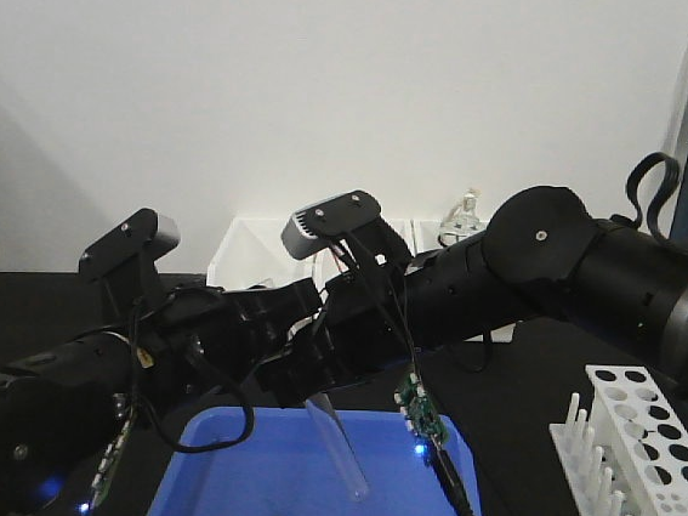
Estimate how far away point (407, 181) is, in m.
1.03
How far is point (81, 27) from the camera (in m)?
0.93
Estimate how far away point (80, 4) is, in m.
0.92
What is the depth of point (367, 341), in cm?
37.7
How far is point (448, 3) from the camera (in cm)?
90.7
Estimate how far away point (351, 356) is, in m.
0.39
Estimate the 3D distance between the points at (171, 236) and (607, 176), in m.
0.86
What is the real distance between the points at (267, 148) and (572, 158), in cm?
51.3
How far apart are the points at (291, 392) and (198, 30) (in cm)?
75.8
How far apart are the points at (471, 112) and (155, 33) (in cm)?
51.7
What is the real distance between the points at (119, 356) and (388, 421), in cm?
46.6
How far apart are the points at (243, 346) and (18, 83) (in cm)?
83.8
